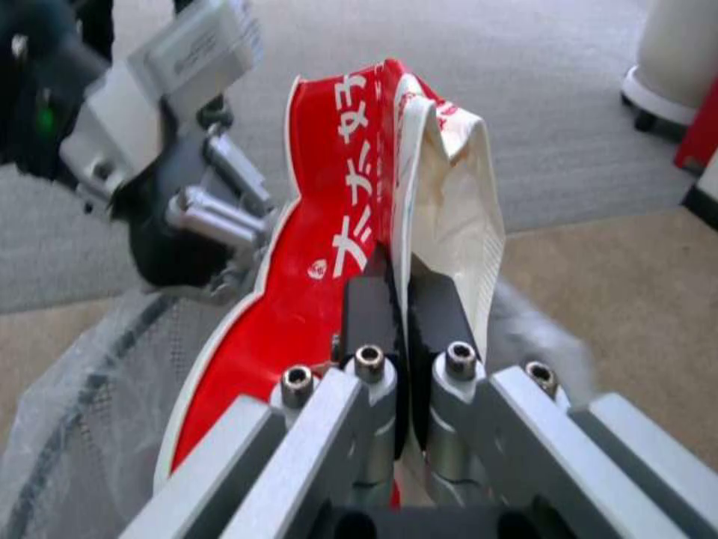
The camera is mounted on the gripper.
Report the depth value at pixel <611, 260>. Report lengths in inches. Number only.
31.3
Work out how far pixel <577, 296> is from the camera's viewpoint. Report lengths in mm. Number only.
726
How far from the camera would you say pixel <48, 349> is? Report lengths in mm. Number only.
634
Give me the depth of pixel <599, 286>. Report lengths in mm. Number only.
745
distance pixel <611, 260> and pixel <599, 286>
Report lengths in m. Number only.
0.088
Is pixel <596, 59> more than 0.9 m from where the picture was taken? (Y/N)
Y
